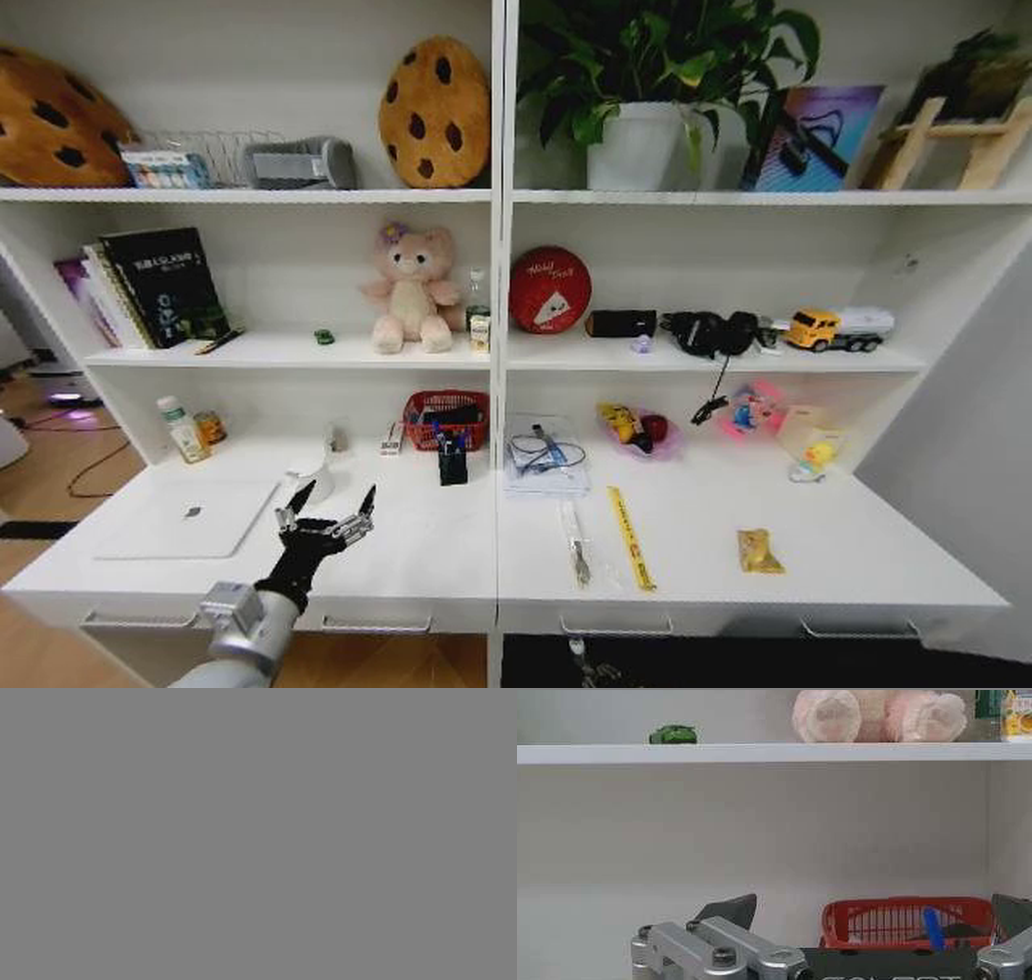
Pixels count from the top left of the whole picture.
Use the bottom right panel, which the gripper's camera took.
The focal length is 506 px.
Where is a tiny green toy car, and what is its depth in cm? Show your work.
Location: (673, 734)
Edges: (649, 735), (697, 735)
Size in the image = 697 - 649 = 48 px
Physical size ≈ 6.0 cm
Distance = focal length · physical size / size in the image = 506 · 6.0 / 48 = 63.2 cm
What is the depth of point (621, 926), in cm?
74.9
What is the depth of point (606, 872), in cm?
74.2
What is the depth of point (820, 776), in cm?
75.5
